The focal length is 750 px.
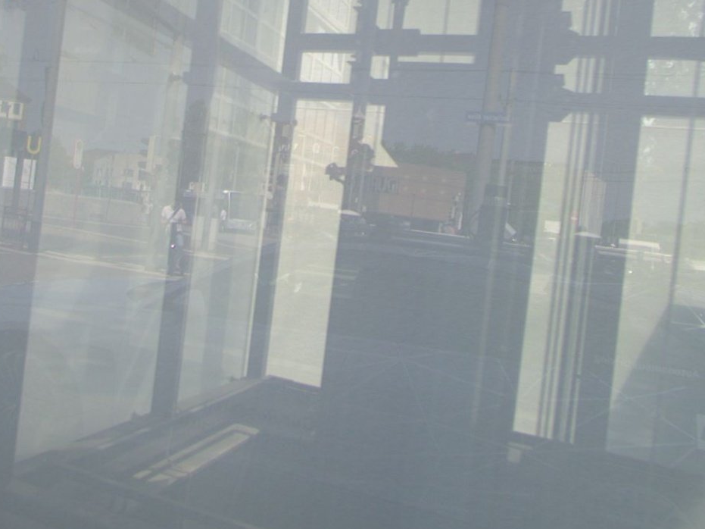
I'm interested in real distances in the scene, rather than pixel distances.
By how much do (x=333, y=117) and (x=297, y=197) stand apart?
23 centimetres

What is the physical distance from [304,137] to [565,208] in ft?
2.21

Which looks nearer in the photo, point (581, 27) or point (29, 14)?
point (581, 27)

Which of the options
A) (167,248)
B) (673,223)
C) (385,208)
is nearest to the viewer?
(673,223)

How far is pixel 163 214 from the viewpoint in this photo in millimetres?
2134

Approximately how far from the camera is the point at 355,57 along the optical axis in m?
2.02

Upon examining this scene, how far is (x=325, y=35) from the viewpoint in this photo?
6.61 feet

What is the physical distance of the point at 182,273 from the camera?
2100mm

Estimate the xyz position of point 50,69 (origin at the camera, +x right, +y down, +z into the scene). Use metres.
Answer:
(-0.95, -0.60, 2.22)

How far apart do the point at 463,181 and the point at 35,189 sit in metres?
1.31

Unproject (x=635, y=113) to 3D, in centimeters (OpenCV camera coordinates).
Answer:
(64, -34, 185)

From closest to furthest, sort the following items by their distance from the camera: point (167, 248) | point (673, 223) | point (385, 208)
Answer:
point (673, 223) < point (385, 208) < point (167, 248)

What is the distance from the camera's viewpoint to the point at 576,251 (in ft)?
6.21

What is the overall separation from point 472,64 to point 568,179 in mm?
356

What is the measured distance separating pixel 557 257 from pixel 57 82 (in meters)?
1.55

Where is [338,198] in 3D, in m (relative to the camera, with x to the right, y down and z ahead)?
(-0.04, -0.17, 2.03)

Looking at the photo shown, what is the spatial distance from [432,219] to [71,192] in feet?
3.61

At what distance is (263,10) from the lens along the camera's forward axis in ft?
6.78

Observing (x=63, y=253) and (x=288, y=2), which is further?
(x=63, y=253)

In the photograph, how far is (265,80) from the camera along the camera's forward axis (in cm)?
208

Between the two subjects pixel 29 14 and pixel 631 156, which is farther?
pixel 29 14

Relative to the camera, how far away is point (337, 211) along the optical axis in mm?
2028

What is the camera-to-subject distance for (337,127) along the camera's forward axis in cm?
202
